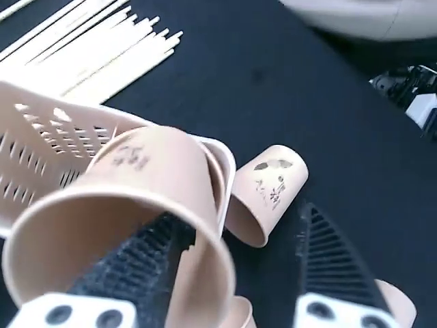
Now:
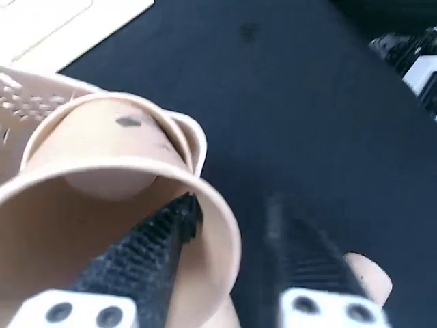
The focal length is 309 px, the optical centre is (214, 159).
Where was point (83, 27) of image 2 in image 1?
[116, 72]
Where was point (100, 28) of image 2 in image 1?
[130, 72]
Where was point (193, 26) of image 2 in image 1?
[213, 67]
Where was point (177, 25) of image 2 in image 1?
[198, 67]
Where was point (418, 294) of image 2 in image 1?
out of view
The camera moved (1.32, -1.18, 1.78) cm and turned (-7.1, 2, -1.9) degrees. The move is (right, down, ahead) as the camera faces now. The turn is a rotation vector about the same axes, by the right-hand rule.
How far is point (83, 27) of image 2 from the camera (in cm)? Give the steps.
Same point in image 1: (116, 72)
Lens distortion: small
Corrected for the turn = (116, 72) rotated by (7.1, -2, 1.9) degrees = (103, 24)
Parallax in x = 103 - 83 = 20 px
Pixels from centre = 103 - 214 = -111 px
Depth = (focal length · move right - pixels from centre · move ahead) / parallax = (309 · 1.32 - (-111) · 1.78) / 20 = (407.88 - (-197.58)) / 20 = 605.46 / 20 = 30.3 cm
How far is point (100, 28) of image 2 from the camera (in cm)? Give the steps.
Same point in image 1: (130, 72)
Lens distortion: small
Corrected for the turn = (130, 72) rotated by (7.1, -2, 1.9) degrees = (118, 25)
Parallax in x = 118 - 100 = 18 px
Pixels from centre = 118 - 214 = -96 px
Depth = (focal length · move right - pixels from centre · move ahead) / parallax = (309 · 1.32 - (-96) · 1.78) / 18 = (407.88 - (-170.88)) / 18 = 578.76 / 18 = 32.2 cm
